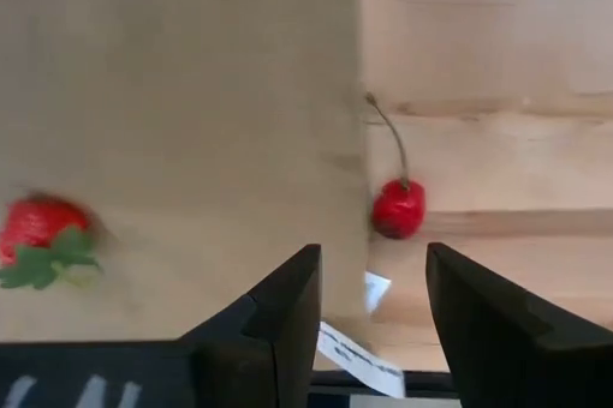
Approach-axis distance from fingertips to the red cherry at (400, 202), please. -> 32mm.
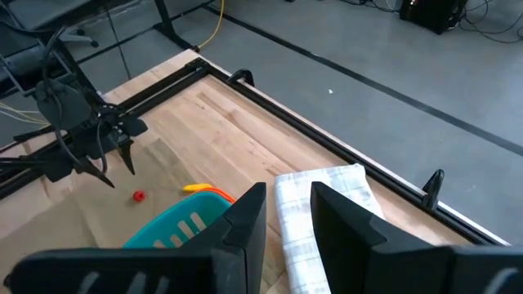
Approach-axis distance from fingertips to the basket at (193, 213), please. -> 332mm.
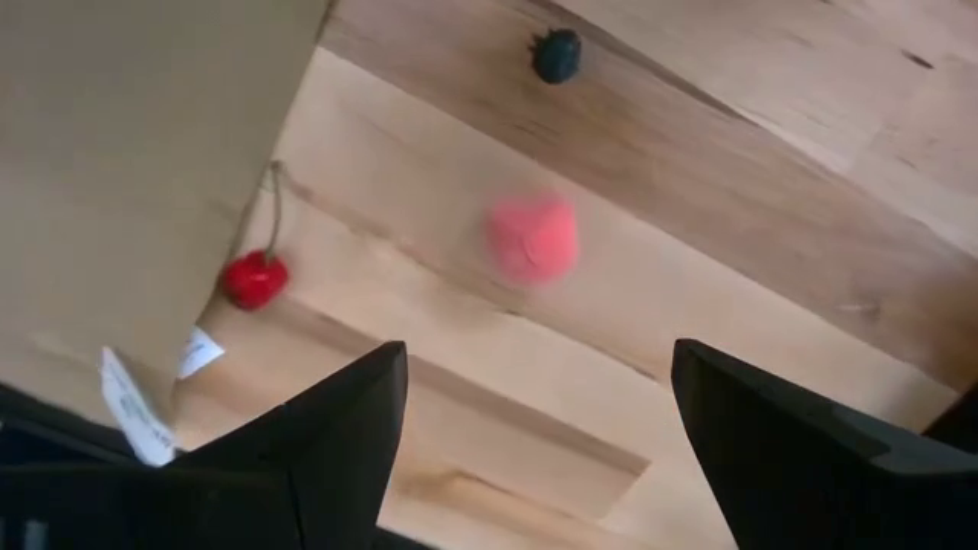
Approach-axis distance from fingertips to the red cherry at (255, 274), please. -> 62mm.
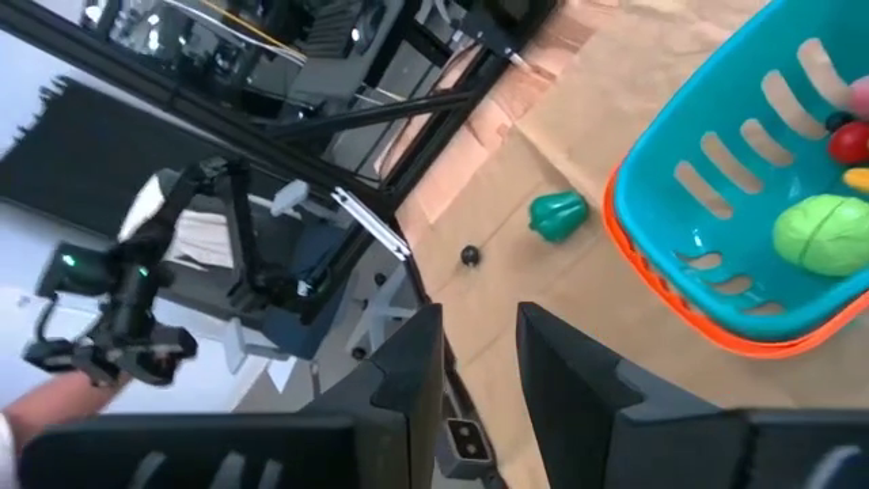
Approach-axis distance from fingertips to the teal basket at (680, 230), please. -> 227mm.
